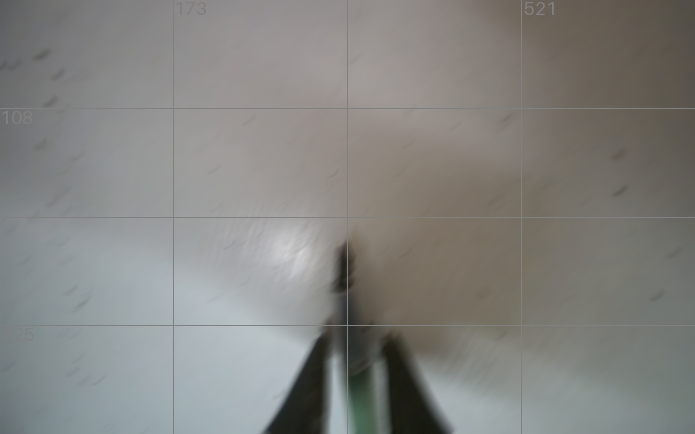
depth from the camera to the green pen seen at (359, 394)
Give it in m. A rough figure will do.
Approx. 0.10m.
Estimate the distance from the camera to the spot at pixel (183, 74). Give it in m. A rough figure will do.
Approx. 0.07m.
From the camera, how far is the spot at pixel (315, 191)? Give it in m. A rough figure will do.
Approx. 0.08m.
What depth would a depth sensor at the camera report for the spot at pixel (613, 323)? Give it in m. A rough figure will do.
Approx. 0.08m.
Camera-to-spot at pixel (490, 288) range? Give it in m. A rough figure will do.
Approx. 0.09m.
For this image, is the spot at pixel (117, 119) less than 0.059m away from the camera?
No.
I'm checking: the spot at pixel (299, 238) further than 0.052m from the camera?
Yes.
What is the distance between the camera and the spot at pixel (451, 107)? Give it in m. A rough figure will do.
Approx. 0.07m.
